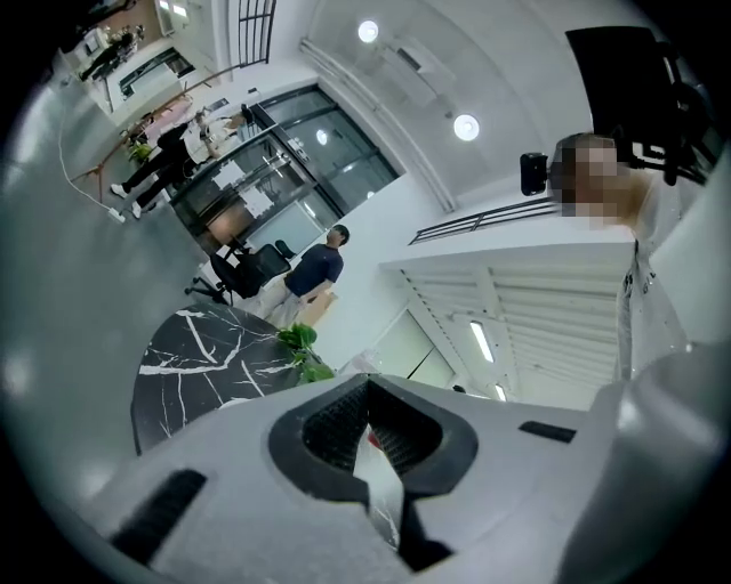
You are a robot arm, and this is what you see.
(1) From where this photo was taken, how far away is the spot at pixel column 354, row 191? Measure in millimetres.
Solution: 3549 mm
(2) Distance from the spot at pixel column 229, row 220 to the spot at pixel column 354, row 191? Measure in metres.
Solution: 2.659 m
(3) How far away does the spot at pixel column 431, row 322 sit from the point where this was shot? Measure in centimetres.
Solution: 420.3 cm
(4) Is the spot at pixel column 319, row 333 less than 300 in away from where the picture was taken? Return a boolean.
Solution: True
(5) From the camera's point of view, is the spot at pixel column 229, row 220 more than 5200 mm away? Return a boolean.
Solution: False
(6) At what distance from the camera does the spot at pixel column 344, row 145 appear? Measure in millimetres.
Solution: 3346 mm
